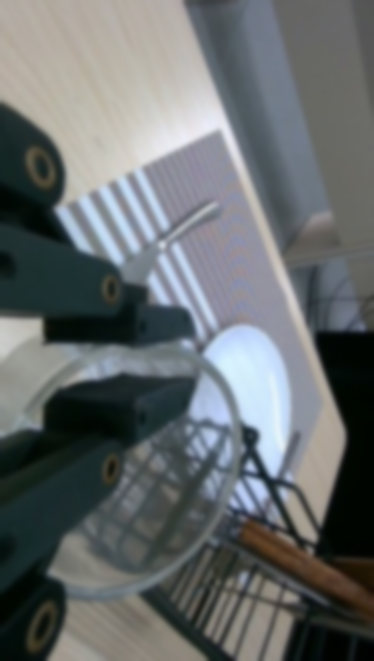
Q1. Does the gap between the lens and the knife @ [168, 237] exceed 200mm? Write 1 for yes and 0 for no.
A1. 1

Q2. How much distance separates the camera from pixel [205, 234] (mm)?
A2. 373mm

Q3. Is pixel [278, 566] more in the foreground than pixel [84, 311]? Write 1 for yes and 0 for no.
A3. 0

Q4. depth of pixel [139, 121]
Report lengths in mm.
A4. 312mm

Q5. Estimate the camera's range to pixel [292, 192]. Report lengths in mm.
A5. 2019mm

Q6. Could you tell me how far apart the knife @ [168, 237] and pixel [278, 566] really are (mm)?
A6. 264mm

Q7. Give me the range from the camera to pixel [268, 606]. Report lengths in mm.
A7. 433mm

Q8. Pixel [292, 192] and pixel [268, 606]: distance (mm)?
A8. 2022mm

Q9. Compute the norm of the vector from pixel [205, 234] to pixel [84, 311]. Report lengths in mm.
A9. 326mm

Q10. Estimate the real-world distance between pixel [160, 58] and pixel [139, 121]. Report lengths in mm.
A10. 81mm

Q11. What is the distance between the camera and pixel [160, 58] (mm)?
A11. 336mm

